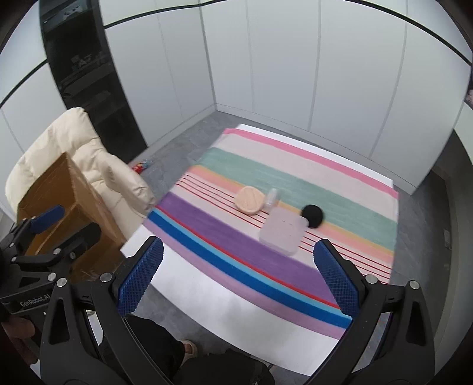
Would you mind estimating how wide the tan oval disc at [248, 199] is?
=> ~6.3cm
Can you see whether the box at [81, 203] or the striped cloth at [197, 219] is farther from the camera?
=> the striped cloth
